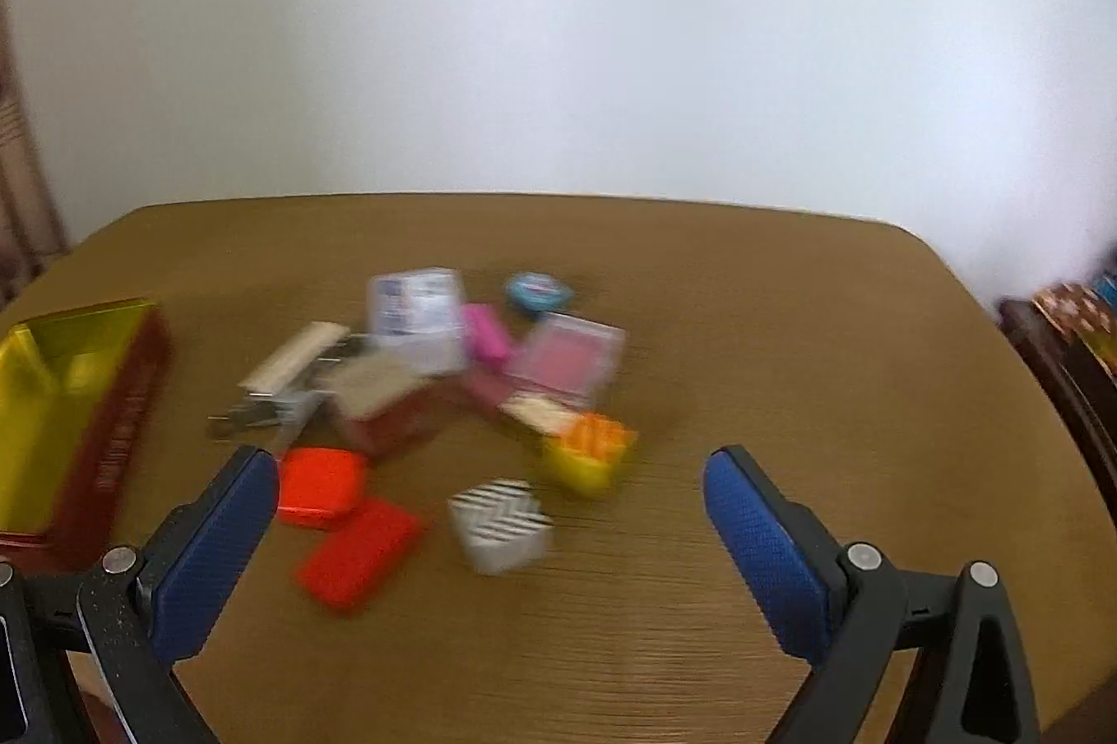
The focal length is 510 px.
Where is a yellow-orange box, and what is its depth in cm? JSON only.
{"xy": [590, 452], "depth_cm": 24.1}
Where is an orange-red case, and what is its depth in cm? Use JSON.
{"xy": [321, 485], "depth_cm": 24.5}
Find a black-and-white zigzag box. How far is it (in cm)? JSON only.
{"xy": [500, 522], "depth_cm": 22.1}
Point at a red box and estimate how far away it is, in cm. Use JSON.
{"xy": [364, 555], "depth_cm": 21.8}
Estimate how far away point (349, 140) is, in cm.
59.4
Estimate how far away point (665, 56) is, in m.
0.474
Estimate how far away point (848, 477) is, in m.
0.242
